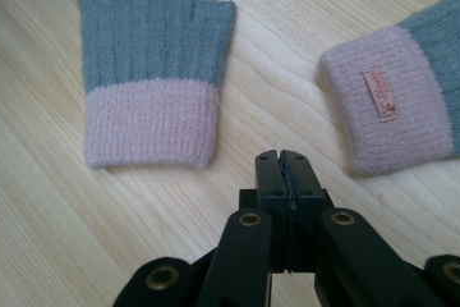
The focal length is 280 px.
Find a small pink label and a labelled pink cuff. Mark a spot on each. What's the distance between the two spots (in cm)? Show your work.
Small pink label: pixel (380, 91), depth ≈ 15.3 cm
Labelled pink cuff: pixel (399, 143), depth ≈ 14.9 cm
Gap across the image ≈ 3.0 cm
Depth gap = 15.3 − 14.9 = 0.4 cm
Straight-line distance = √(gap across the image² + depth gap²) = √(3.0² + 0.4²) = 3.0 cm
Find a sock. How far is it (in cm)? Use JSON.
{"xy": [427, 78], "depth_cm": 15.6}
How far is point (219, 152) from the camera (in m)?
0.173
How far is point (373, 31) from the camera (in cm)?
18.0
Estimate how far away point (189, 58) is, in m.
0.176
